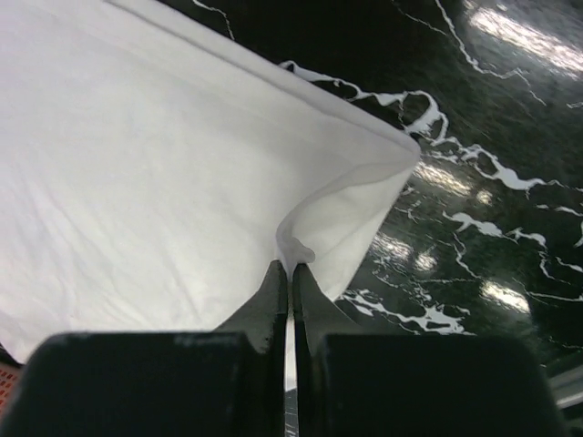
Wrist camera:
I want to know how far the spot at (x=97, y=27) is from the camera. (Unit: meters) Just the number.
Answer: 0.180
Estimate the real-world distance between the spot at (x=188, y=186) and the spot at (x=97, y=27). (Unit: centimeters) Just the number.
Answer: 9.9
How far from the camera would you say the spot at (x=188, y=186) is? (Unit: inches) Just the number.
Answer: 9.3
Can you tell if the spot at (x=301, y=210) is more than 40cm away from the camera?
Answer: no
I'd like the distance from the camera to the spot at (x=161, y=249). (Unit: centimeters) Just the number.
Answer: 29.3
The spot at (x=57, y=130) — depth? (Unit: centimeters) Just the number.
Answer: 23.5
